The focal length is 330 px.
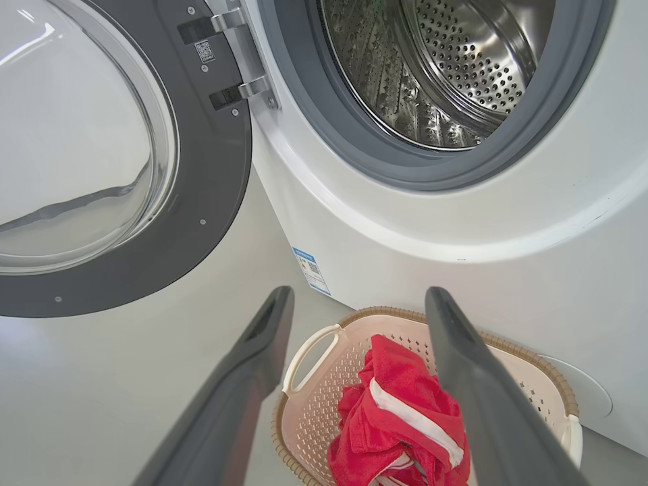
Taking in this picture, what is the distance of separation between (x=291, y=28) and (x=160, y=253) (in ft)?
1.03

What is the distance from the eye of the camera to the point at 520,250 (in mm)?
273

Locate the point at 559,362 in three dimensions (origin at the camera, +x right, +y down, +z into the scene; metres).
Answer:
(0.232, 0.119, 0.305)

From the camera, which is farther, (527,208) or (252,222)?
(252,222)

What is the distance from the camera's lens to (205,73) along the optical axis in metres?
0.37

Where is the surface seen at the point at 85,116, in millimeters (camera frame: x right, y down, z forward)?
(-236, -126, 336)

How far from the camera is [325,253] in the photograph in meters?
0.54

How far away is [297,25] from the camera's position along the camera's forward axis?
353 millimetres

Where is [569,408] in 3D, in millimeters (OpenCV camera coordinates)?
(221, 150, 276)

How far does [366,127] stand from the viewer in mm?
403

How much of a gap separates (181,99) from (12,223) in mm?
211

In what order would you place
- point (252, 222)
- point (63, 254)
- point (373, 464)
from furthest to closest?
point (252, 222)
point (63, 254)
point (373, 464)

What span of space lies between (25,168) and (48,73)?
0.09 metres

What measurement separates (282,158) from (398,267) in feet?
0.70

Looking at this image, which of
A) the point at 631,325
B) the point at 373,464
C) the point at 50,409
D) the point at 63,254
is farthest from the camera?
the point at 50,409

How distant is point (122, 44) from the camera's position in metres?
0.33

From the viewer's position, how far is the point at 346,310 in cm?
63.6

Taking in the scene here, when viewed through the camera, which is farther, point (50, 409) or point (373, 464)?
point (50, 409)

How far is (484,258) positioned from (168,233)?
1.231 feet

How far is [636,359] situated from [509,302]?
0.10 metres

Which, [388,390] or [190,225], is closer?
[388,390]

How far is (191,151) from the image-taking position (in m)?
0.40

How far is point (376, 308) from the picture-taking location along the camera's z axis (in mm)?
424
